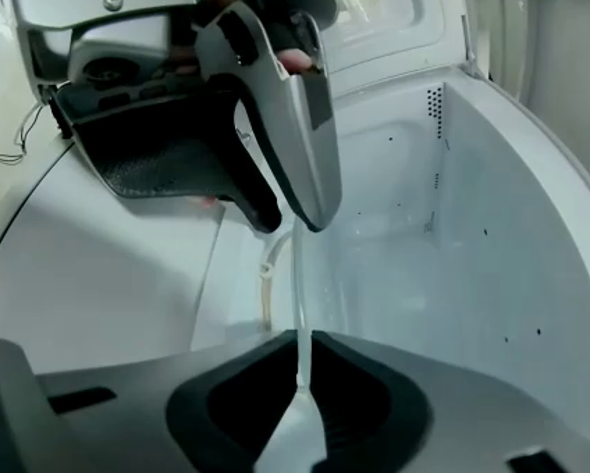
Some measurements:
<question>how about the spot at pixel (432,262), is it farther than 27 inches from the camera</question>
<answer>no</answer>
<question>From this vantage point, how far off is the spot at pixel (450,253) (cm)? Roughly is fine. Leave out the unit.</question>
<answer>25</answer>
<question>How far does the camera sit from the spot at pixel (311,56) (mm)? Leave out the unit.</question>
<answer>92</answer>
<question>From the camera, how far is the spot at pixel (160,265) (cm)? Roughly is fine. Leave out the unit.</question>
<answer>13</answer>
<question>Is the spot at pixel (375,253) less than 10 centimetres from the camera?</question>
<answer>no</answer>
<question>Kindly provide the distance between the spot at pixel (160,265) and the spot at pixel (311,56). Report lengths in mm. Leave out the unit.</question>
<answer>162</answer>
